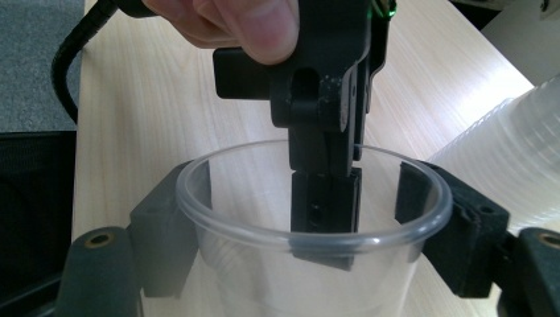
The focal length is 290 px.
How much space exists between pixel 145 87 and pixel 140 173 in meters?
0.076

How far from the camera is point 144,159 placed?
18.4 cm

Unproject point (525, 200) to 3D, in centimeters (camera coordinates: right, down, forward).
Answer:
(13.5, 2.3, 15.7)

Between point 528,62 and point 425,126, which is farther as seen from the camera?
point 528,62

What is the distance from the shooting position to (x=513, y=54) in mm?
1400

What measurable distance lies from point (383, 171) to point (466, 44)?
47.2 cm

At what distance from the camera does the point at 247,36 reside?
74 mm

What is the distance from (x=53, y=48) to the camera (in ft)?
3.504

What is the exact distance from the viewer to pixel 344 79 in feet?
0.264

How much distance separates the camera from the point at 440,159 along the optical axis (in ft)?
0.663

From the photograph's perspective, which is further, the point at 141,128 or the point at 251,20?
the point at 141,128

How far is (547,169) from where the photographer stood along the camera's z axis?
14.4 centimetres

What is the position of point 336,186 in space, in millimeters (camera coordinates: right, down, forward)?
(16, 8, 84)

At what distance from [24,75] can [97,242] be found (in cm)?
126.4

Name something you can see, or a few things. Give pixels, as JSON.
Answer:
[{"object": "clear plastic cup", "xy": [218, 278]}]

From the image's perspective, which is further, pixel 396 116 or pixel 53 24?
pixel 53 24

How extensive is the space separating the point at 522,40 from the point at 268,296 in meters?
1.825

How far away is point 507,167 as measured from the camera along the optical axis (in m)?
0.156
